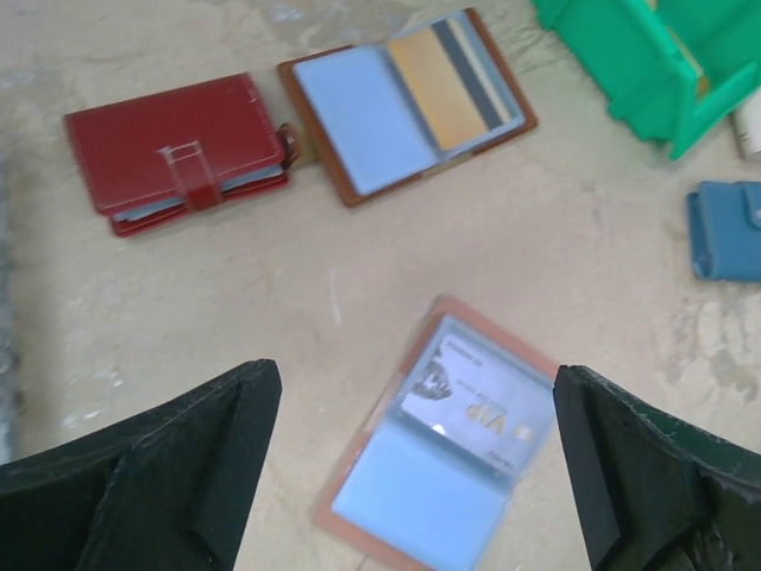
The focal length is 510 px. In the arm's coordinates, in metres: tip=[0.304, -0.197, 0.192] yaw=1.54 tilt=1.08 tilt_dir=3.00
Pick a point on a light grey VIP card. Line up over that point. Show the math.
Light grey VIP card: at (478, 399)
Going straight down, the gripper lands at: (367, 391)
Error right in the picture ≈ 0.067 m
Error up in the picture ≈ -0.005 m
Picture right, in the arm's axes = (cos(yaw), sin(yaw)) = (cos(1.54), sin(1.54)) = (0.031, 1.000)
Picture up, in the arm's axes = (-sin(yaw), cos(yaw)) = (-1.000, 0.031)
Move = error right * picture right + error up * picture up = 0.067 * (0.031, 1.000) + (-0.005) * (-1.000, 0.031) = (0.007, 0.067) m
New position = tip + move = (0.304, -0.197) + (0.007, 0.067) = (0.311, -0.130) m
Length of the move = sqrt(0.007^2 + 0.067^2) = 0.067 m
Lined up before the move (within 0.02 m)? 0.067 >= 0.02, so no
